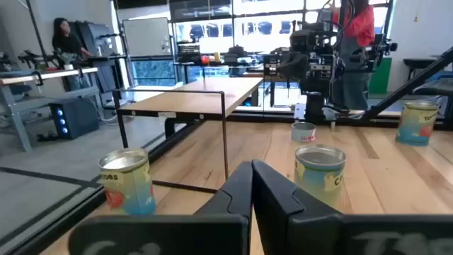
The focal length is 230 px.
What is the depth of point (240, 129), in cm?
70.2
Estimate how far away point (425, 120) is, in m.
0.521
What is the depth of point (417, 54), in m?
3.681
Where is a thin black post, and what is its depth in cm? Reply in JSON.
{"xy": [33, 20], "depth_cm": 330.9}
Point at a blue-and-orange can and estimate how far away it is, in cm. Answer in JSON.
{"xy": [124, 163], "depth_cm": 33.0}
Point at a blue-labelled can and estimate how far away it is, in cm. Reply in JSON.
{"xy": [419, 115], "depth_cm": 52.2}
